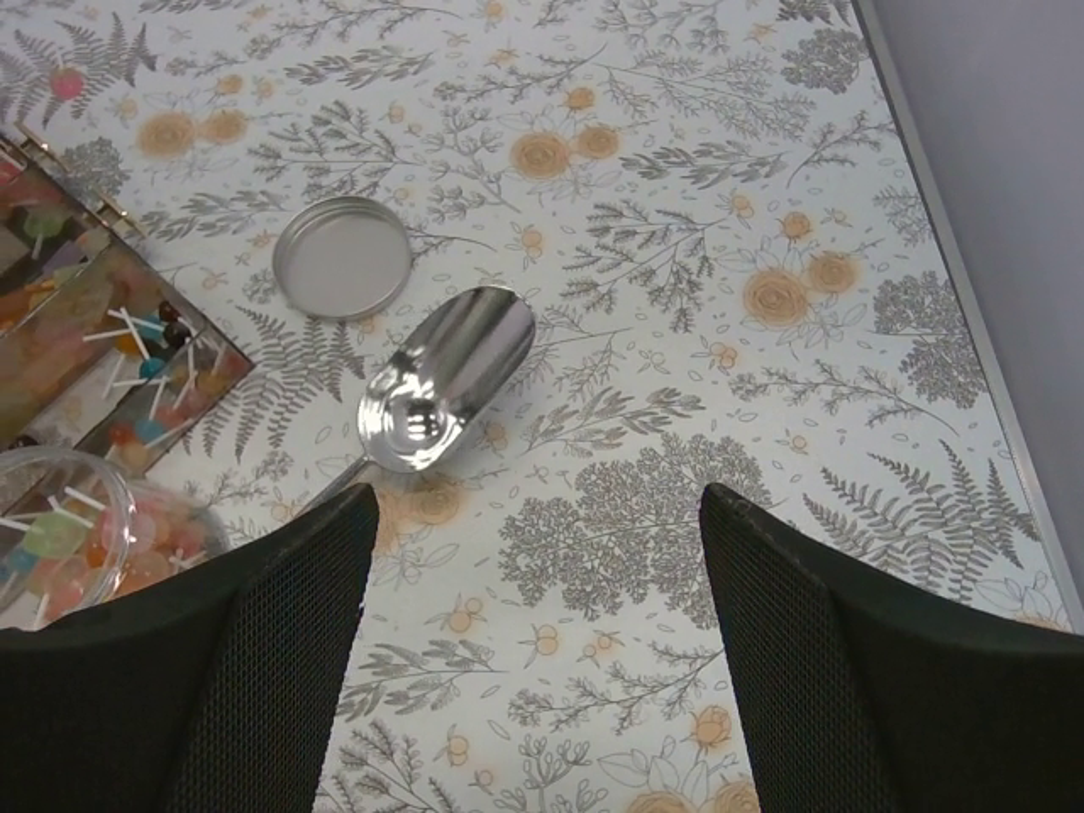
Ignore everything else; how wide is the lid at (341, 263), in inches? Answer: 3.5 in
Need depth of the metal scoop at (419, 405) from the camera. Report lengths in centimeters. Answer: 35.7 cm
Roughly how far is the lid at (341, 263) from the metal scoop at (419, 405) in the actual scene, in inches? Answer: 5.1 in
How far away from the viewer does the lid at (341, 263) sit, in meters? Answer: 0.423 m
